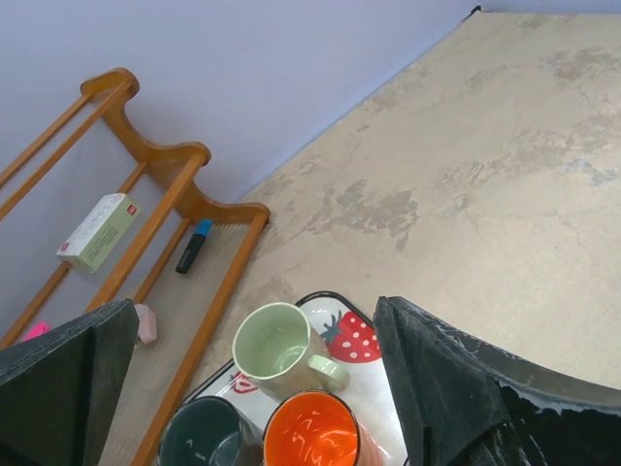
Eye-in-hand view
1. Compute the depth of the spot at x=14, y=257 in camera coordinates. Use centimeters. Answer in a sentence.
The spot at x=14, y=257 sits 58.0 centimeters from the camera.
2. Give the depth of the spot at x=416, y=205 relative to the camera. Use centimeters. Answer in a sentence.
The depth of the spot at x=416, y=205 is 60.4 centimeters.
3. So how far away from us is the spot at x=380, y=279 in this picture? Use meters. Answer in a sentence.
The estimated depth of the spot at x=380, y=279 from the camera is 0.539 meters.
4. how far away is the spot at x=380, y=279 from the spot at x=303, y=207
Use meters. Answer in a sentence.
Measured in 3D, the distance from the spot at x=303, y=207 to the spot at x=380, y=279 is 0.210 meters.
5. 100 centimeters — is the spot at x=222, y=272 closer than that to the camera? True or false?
true
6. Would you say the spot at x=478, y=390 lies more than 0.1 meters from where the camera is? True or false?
false
